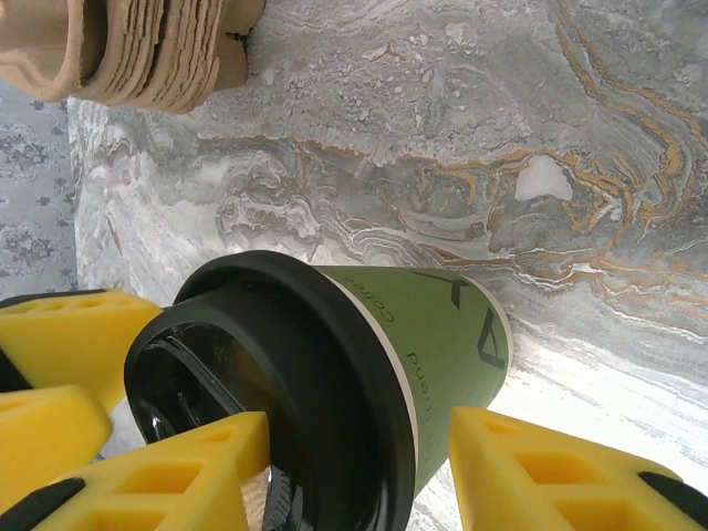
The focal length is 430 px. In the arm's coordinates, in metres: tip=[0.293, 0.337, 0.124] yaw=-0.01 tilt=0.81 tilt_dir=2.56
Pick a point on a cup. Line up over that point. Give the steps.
Cup: at (454, 332)
Spot straight below the gripper: (360, 429)
Error right in the picture ≈ -0.003 m
Error up in the picture ≈ 0.014 m
Picture right, in the arm's axes = (cos(yaw), sin(yaw)) = (cos(-0.01), sin(-0.01)) = (1.000, -0.010)
Picture up, in the arm's axes = (-sin(yaw), cos(yaw)) = (0.010, 1.000)
Move = error right × picture right + error up × picture up = -0.003 × (1.000, -0.010) + 0.014 × (0.010, 1.000) = (-0.003, 0.014) m
Goal = tip + move = (0.293, 0.337) + (-0.003, 0.014) = (0.290, 0.351) m
Length of the move = √((-0.003)² + 0.014²) = 0.014 m
Lined up to begin with (within 0.02 m)? 0.014 < 0.02, so yes
